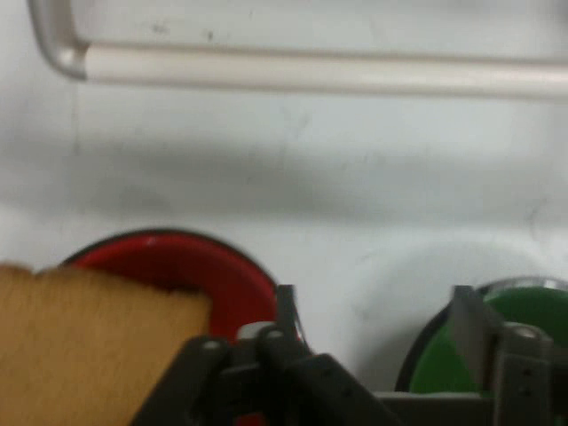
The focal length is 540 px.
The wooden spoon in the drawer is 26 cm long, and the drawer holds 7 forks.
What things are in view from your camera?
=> In view are a red bowl, a green bowl, a flat tan-brown object, a cream bar, a white surface and black gripper fingers.
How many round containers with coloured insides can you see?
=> You can see two round containers with coloured insides.
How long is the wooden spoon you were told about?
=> 26 cm
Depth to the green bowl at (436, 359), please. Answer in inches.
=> 11.8 inches
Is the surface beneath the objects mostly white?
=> Yes, it is.
